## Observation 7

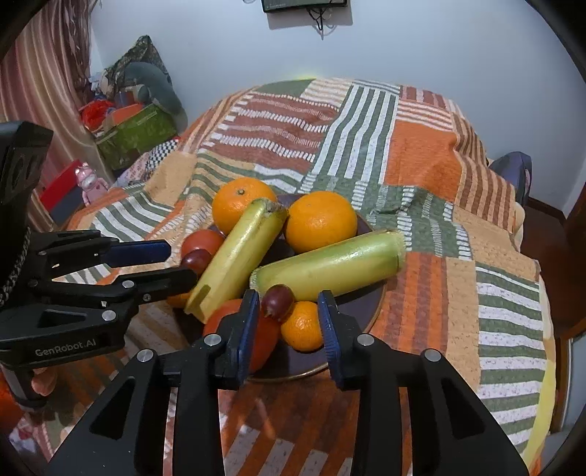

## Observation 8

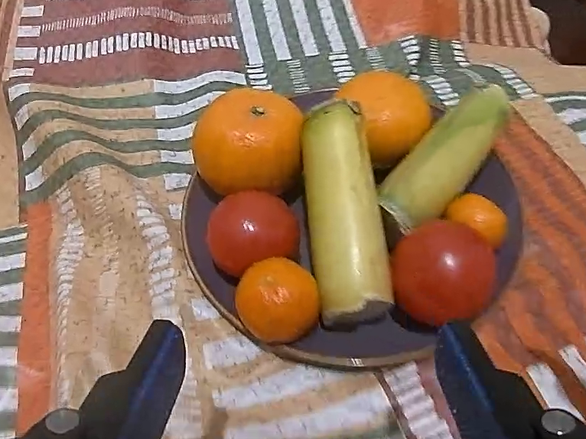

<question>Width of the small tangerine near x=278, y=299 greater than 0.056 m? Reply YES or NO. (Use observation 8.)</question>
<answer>NO.</answer>
